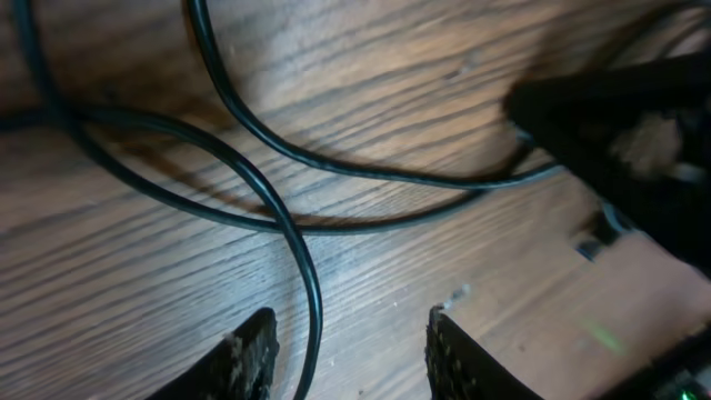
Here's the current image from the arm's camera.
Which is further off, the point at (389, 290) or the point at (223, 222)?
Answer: the point at (389, 290)
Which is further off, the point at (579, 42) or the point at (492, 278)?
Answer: the point at (492, 278)
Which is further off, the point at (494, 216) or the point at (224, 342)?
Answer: the point at (494, 216)
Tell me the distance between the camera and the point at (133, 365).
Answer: approx. 5.4 inches
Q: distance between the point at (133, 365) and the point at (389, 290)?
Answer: approx. 4.3 inches
